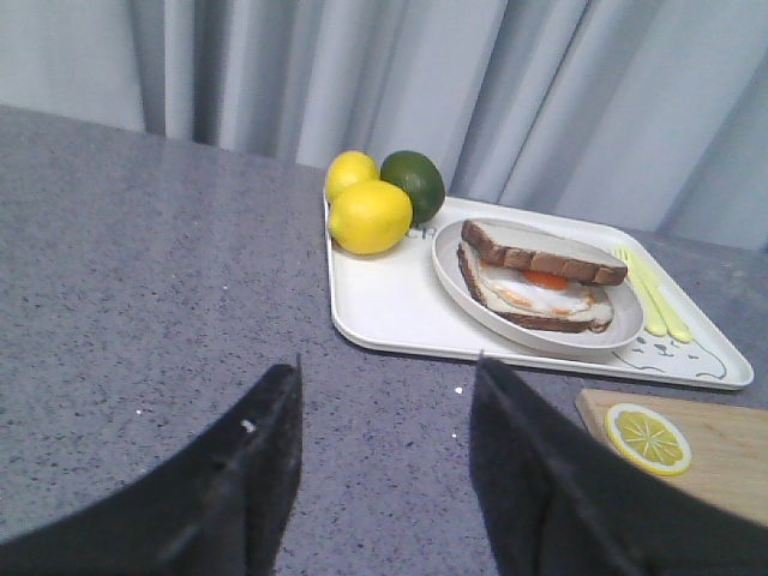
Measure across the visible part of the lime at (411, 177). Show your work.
True size: about 7.4 cm
Endpoints: (394, 152), (436, 212)
Size in pixels = sqrt((436 - 394)^2 + (212 - 152)^2) = 73 px
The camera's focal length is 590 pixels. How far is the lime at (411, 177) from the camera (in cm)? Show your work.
Depth = focal length * true size / size in pixels = 590 * 7.4 / 73 = 59.8 cm
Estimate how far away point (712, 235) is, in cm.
81.8
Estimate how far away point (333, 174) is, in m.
0.575
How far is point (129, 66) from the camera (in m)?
0.606
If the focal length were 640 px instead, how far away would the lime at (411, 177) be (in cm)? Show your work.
Depth = focal length * true size / size in pixels = 640 * 7.4 / 73 = 64.9 cm
